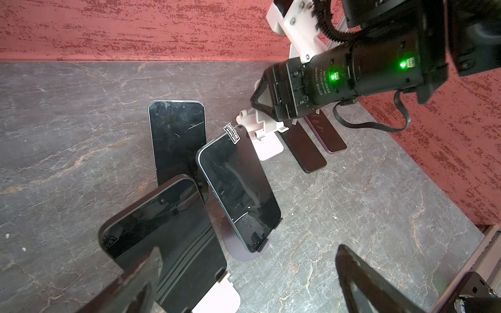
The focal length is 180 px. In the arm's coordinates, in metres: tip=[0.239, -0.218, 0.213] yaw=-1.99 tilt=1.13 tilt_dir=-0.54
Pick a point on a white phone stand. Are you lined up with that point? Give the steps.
White phone stand: pixel (216, 299)
Going straight down, the gripper lands at: (216, 280)
Error right in the picture ≈ 0.008 m
Error up in the picture ≈ -0.018 m
Picture right, in the arm's axes = (cos(yaw), sin(yaw)) = (cos(-1.99), sin(-1.99)) = (-0.407, -0.913)
Picture up, in the arm's axes = (-sin(yaw), cos(yaw)) = (0.913, -0.407)
Move = error right × picture right + error up × picture up = 0.008 × (-0.407, -0.913) + (-0.018) × (0.913, -0.407) = (-0.020, 0.000) m
Target = tip + move = (0.239, -0.218) + (-0.020, 0.000) = (0.219, -0.218) m
Distance to move = √((-0.020)² + 0.000²) = 0.02000 m
Lined up (within 0.02 m)? 0.02000 ≥ 0.02, so no
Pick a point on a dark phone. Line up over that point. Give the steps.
Dark phone: pixel (162, 238)
Going straight down, the gripper lands at: (216, 280)
Error right in the picture ≈ -0.055 m
Error up in the picture ≈ 0.020 m
Picture right, in the arm's axes = (cos(yaw), sin(yaw)) = (cos(-1.99), sin(-1.99)) = (-0.407, -0.913)
Picture up, in the arm's axes = (-sin(yaw), cos(yaw)) = (0.913, -0.407)
Move = error right × picture right + error up × picture up = -0.055 × (-0.407, -0.913) + 0.020 × (0.913, -0.407) = (0.041, 0.042) m
Target = tip + move = (0.239, -0.218) + (0.041, 0.042) = (0.280, -0.176) m
Distance to move = √(0.041² + 0.042²) = 0.059 m
Lined up before the move (within 0.02 m)? 0.059 ≥ 0.02, so no
